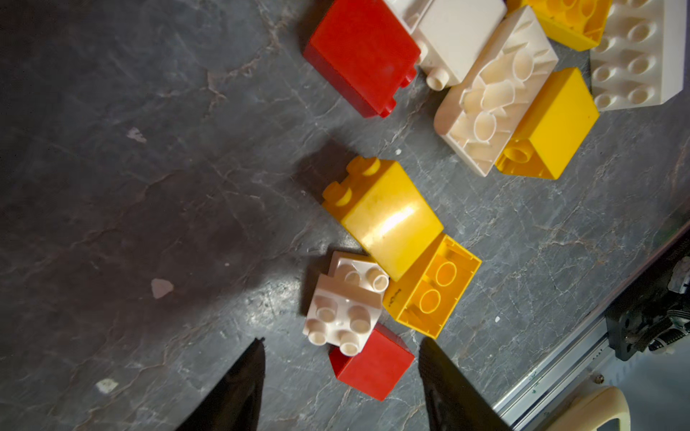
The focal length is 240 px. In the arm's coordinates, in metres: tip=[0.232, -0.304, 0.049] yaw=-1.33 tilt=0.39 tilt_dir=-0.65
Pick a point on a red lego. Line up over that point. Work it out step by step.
Red lego: pixel (362, 51)
Where the gripper would land: (327, 321)
Offset right in the picture ≈ 0.017 m
Offset up in the picture ≈ 0.108 m
Picture right, in the arm's axes = (cos(yaw), sin(yaw)) = (cos(-1.33), sin(-1.33)) = (0.238, -0.971)
Picture up, in the arm's axes = (-sin(yaw), cos(yaw)) = (0.971, 0.238)
Move = offset right · picture right + offset up · picture up = 0.017 · (0.238, -0.971) + 0.108 · (0.971, 0.238) = (0.109, 0.009) m
New position = tip + move = (0.232, -0.304) + (0.109, 0.009) = (0.341, -0.295) m
Distance to move = √(0.109² + 0.009²) = 0.109 m
Lined up before the move (within 0.02 m)? 0.109 ≥ 0.02, so no
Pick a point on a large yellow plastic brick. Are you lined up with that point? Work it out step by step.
Large yellow plastic brick: pixel (377, 204)
Where the gripper would land: (327, 321)
Offset right in the picture ≈ 0.018 m
Offset up in the picture ≈ 0.052 m
Picture right, in the arm's axes = (cos(yaw), sin(yaw)) = (cos(-1.33), sin(-1.33)) = (0.238, -0.971)
Picture up, in the arm's axes = (-sin(yaw), cos(yaw)) = (0.971, 0.238)
Move = offset right · picture right + offset up · picture up = 0.018 · (0.238, -0.971) + 0.052 · (0.971, 0.238) = (0.055, -0.005) m
New position = tip + move = (0.232, -0.304) + (0.055, -0.005) = (0.287, -0.309) m
Distance to move = √(0.055² + (-0.005)²) = 0.055 m
Lined up (within 0.02 m)? 0.055 ≥ 0.02, so no
